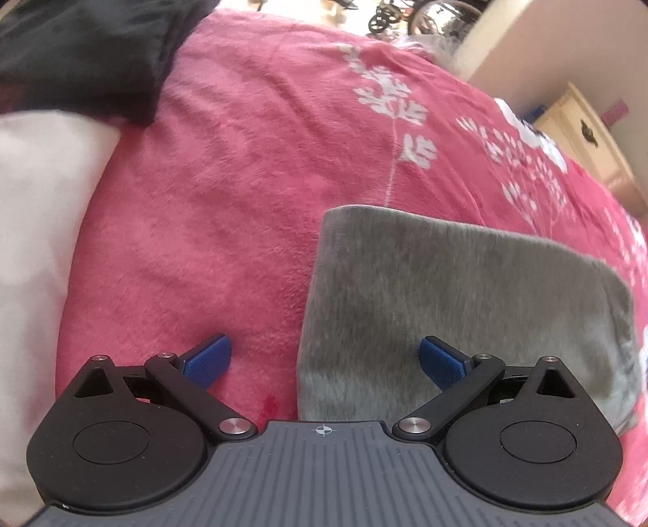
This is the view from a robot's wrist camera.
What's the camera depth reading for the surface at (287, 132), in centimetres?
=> I'd say 20.1 cm.
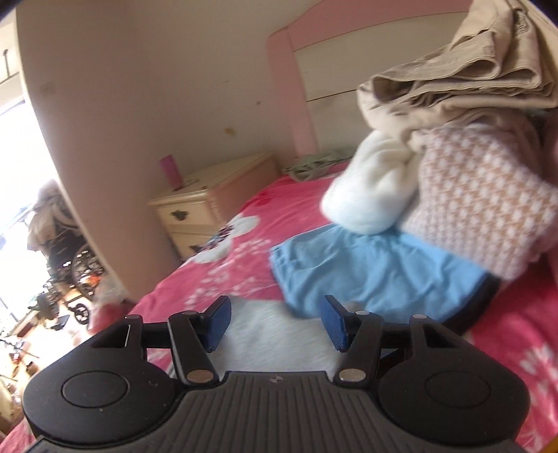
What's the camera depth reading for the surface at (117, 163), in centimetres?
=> I'd say 116.3 cm.
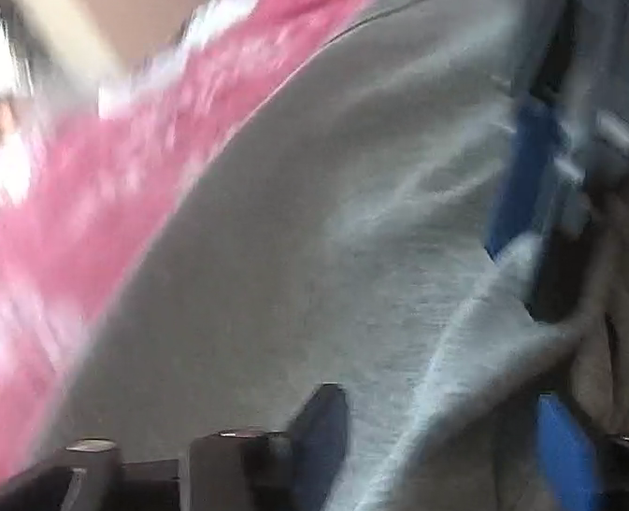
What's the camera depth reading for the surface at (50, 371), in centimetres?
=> I'd say 36.6 cm.
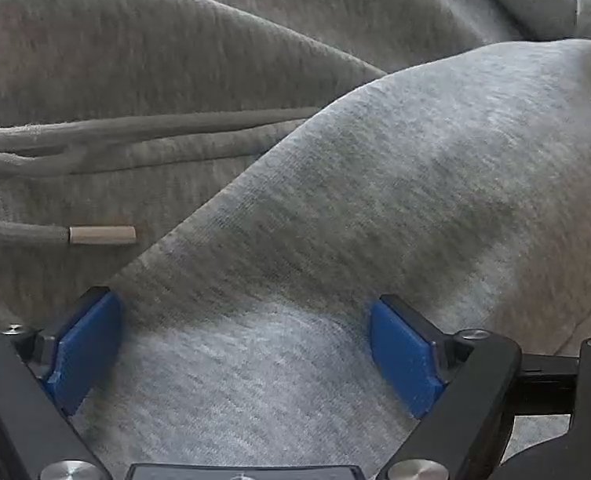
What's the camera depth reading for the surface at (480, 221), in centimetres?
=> I'd say 15.5 cm.
